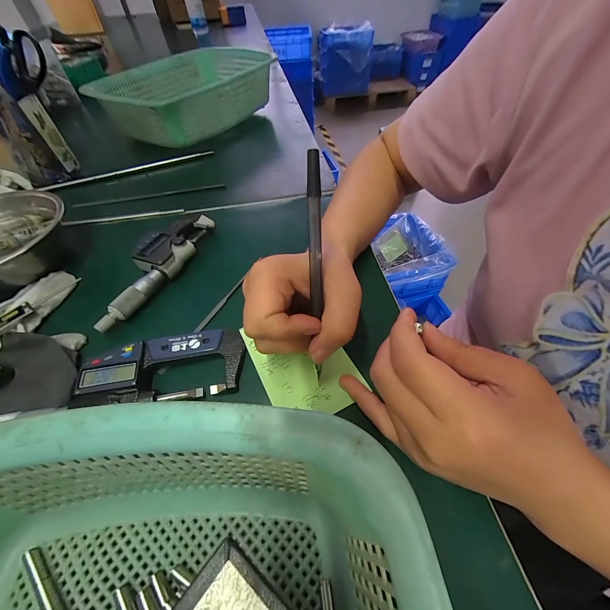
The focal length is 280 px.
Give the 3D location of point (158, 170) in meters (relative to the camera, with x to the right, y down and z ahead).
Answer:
(-0.220, -0.201, 0.420)

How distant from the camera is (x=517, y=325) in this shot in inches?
7.60

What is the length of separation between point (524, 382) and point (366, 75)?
2772mm

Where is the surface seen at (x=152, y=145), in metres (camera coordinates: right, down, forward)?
(-0.243, -0.254, 0.446)

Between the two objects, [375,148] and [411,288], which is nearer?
[375,148]

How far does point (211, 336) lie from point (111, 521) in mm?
120

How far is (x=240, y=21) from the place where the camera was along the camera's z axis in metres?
1.093

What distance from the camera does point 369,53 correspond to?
7.080 ft

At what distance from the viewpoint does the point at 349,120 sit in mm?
2246

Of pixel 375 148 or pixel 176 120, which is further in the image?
pixel 176 120

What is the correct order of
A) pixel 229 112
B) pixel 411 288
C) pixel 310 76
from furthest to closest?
pixel 310 76 → pixel 411 288 → pixel 229 112

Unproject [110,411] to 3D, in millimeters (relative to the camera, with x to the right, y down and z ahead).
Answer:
(-78, 43, 112)

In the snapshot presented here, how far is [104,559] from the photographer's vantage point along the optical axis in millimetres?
141

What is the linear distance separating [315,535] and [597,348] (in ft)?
0.620

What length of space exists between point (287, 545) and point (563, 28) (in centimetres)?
29.6

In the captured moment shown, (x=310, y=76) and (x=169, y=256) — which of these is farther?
(x=310, y=76)

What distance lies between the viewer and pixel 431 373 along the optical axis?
0.134 meters

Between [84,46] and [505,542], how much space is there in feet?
3.663

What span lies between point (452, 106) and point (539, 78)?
0.206ft

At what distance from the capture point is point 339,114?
7.496 ft

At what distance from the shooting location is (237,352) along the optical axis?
215 millimetres

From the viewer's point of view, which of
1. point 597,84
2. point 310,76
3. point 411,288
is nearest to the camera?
point 597,84

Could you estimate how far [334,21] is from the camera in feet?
6.547
